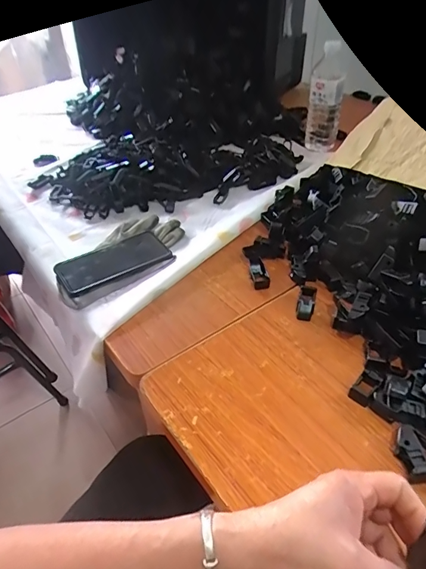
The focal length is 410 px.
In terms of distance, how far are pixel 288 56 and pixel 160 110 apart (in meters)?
0.403

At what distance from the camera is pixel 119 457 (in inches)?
21.43

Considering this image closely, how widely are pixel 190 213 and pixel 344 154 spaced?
0.894 ft

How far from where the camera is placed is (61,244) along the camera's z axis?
2.166 ft

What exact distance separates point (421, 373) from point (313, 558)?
250 mm

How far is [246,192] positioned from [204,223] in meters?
0.129

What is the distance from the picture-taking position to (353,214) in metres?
0.591

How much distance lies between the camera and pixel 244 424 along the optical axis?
42.3cm

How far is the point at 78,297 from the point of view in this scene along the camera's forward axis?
556 mm

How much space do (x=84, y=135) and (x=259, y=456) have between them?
893 mm

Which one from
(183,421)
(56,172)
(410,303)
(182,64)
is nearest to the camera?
(183,421)

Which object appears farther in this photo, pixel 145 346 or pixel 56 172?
pixel 56 172

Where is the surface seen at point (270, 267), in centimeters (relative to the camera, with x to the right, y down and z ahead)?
(8.6, -2.5, 60.8)

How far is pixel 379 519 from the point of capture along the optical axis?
309 millimetres

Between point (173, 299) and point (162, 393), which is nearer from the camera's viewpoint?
point (162, 393)

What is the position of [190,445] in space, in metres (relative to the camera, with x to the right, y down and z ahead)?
(-0.022, 0.160, 0.410)

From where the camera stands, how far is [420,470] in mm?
365

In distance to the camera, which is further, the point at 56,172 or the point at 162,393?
the point at 56,172

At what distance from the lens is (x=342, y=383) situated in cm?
45.7

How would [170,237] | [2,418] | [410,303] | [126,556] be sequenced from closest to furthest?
[126,556] → [410,303] → [170,237] → [2,418]

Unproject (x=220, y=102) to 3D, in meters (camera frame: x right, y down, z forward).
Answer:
(0.018, -0.429, 0.968)

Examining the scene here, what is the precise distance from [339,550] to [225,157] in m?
0.741

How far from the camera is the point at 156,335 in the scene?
51.4 centimetres
